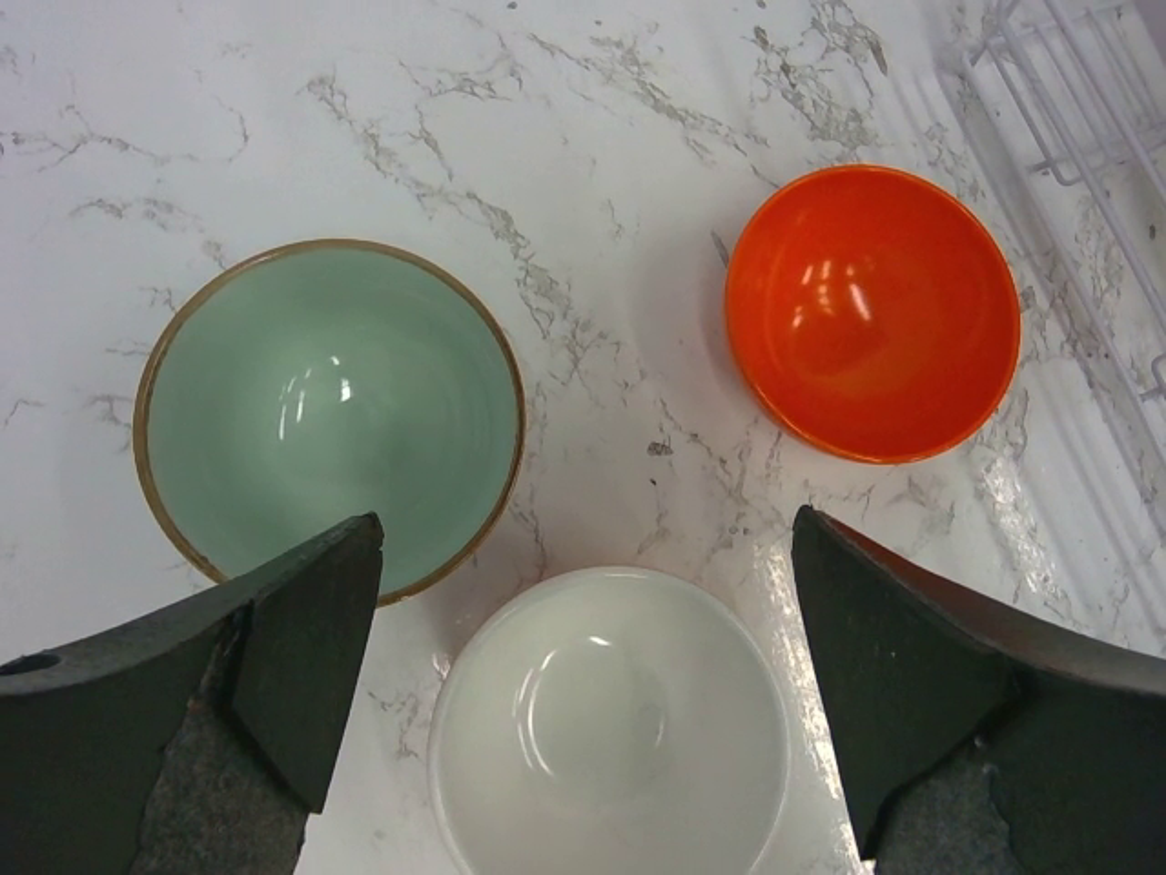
Question: Quick check: width of the glossy red-orange round bowl, in centimeters? Answer in a sentence.
Answer: The glossy red-orange round bowl has a width of 11.1 cm.

Question: Judging from the image, how far is the glossy red-orange round bowl located at column 871, row 308 from the dish rack located at column 1063, row 81, in centimeters? Answer in a sentence.
Answer: The estimated distance from the dish rack located at column 1063, row 81 to the glossy red-orange round bowl located at column 871, row 308 is 18.1 cm.

Question: Tell me which of the glossy red-orange round bowl and the dish rack sits nearer to the lens. Answer in a sentence.
Answer: Between the glossy red-orange round bowl and the dish rack, the one closer to the camera is the glossy red-orange round bowl.

